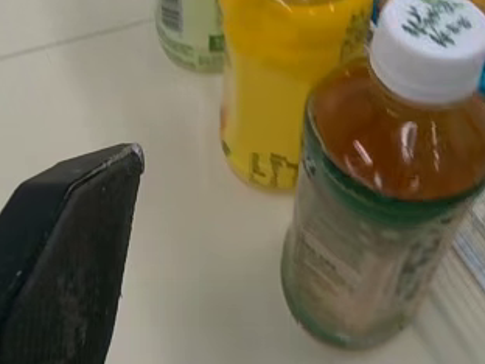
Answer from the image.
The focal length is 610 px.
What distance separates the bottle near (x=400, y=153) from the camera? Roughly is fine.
about 7 in
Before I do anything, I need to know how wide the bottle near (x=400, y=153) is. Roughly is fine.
about 2 in
